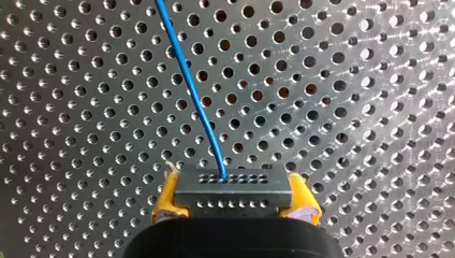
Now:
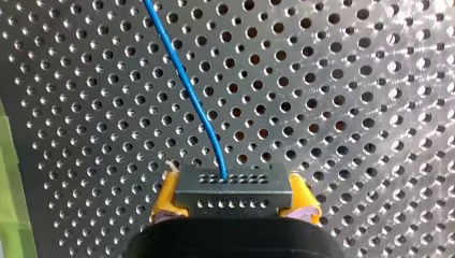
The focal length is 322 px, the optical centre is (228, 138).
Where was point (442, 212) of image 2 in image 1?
[439, 199]
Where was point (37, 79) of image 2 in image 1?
out of view
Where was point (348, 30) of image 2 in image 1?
out of view
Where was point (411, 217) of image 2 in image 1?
[407, 205]
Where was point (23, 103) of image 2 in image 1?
out of view
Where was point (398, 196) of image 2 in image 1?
[395, 183]
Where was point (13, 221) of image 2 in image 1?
out of view
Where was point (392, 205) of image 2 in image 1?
[388, 193]
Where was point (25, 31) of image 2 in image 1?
out of view
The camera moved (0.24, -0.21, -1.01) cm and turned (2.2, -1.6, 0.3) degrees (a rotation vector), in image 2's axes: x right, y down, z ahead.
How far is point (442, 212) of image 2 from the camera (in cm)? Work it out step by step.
Same point in image 1: (439, 199)
Lens distortion: small
Corrected for the turn = (439, 199) rotated by (-2.2, 1.6, -0.3) degrees = (454, 212)
Disparity in x = 454 - 442 = 12 px
Pixels from centre = 454 - 228 = 226 px
Depth = (focal length * move right - pixels from centre * move ahead) / disparity = (322 * 0.24 - 226 * (-1.01)) / 12 = (77.28 - (-228.26)) / 12 = 305.54 / 12 = 25.5 cm
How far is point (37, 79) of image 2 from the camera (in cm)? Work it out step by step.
Same point in image 1: out of view, so can't triangulate
Depth by eye ≈ 28.8 cm
